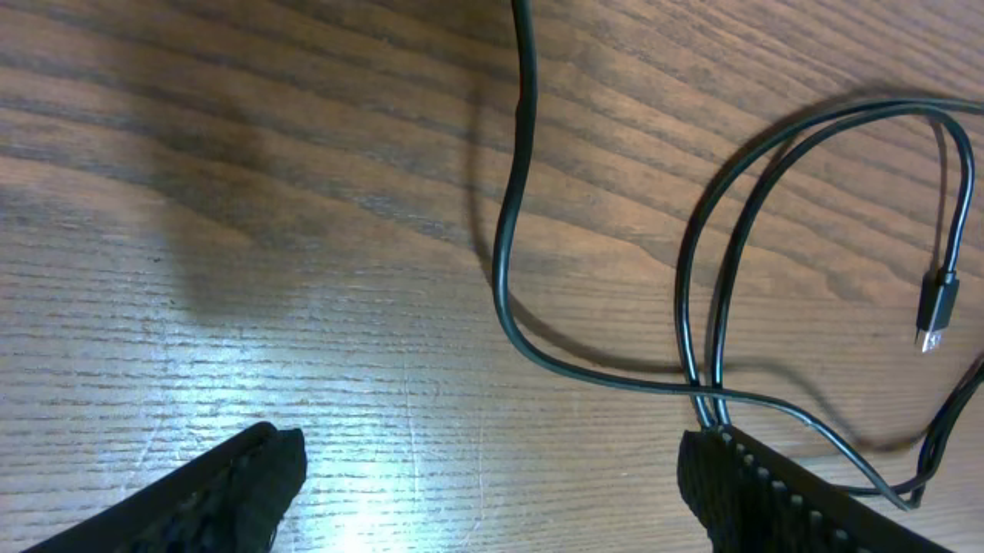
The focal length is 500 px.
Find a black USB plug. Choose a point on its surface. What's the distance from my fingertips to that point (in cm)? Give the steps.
Where the fingertips would meet: pixel (490, 454), depth ≈ 9.5 cm
Black USB plug: pixel (941, 284), depth ≈ 25.7 cm
Forward = object depth - fingertip depth = 25.7 - 9.5 = 16.2 cm
Right of the fingertips ≈ 23.3 cm
Down from the fingertips ≈ -3.0 cm
Distance = √(forward² + right² + down²) = √(16.2² + 23.3² + (-3.0)²) = 28.5 cm
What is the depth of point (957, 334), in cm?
28.2
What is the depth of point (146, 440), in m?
0.141
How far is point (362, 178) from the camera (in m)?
0.147
